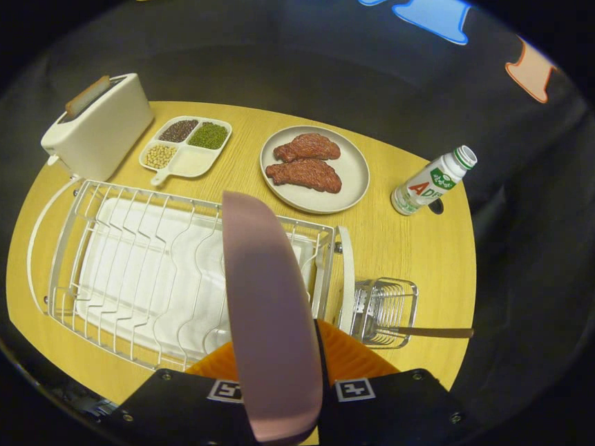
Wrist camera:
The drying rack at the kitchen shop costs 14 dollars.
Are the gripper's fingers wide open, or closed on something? Closed on something
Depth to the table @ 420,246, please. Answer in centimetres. 39.7 cm
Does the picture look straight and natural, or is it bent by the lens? Bent, with fisheye distortion
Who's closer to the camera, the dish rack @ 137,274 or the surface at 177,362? The surface at 177,362
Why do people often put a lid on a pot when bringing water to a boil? A lid traps heat, so the water boils faster.
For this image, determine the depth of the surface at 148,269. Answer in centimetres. 27.4 cm
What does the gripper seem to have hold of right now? It is holding a long, smooth, pinkish object with rounded ends.
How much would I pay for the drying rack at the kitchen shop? You would pay 14 dollars.
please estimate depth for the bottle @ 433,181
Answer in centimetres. 31.1 cm
